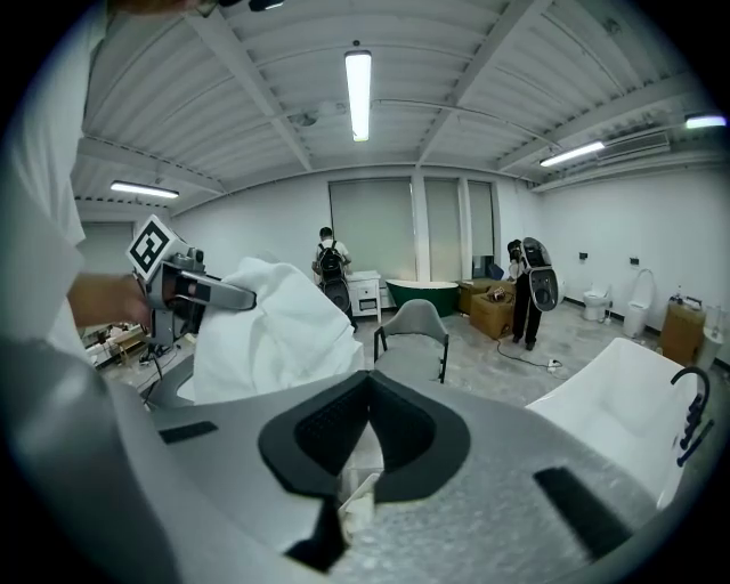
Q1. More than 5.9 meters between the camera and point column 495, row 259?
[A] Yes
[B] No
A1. B

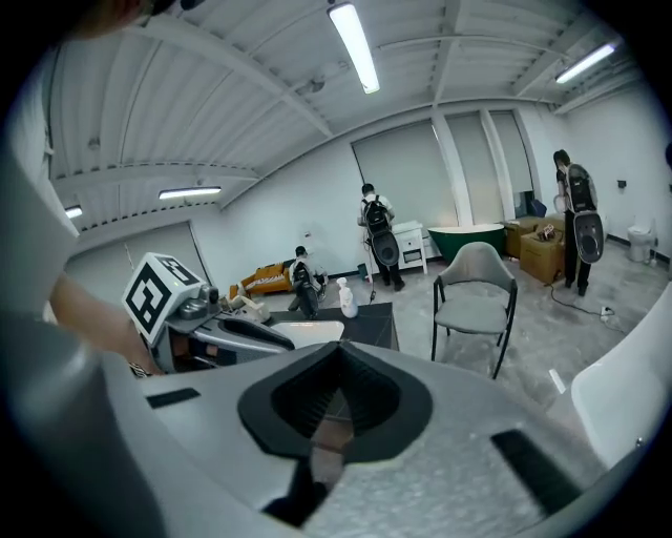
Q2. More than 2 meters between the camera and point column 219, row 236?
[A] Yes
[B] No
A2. A

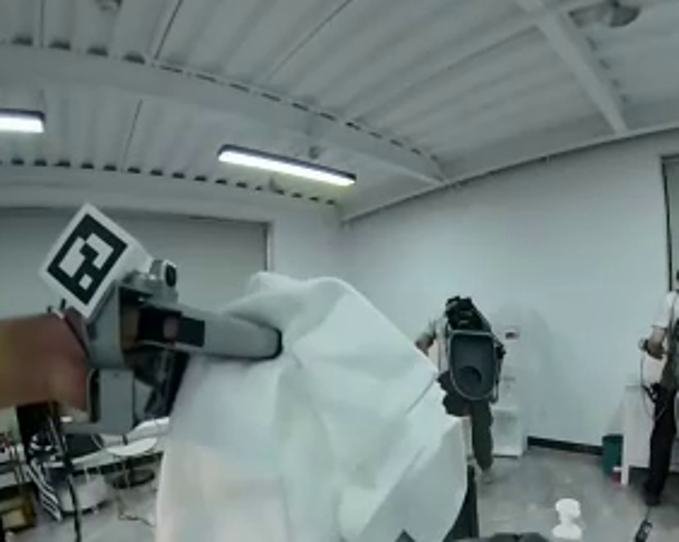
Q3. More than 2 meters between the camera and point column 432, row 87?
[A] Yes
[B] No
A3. A

